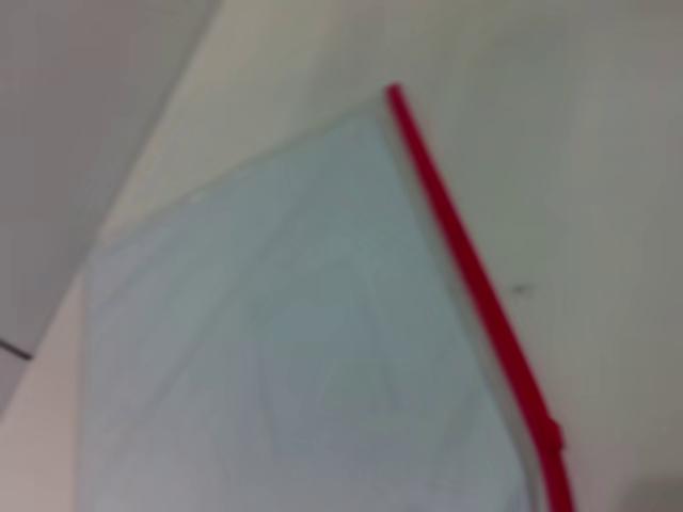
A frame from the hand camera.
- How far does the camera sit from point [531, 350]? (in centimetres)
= 25.4
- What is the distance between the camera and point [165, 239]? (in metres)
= 0.398
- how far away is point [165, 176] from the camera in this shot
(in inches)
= 17.2
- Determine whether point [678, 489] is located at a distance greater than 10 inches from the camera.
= no
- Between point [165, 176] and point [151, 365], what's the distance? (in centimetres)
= 14.6
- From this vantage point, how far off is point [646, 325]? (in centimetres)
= 24.1
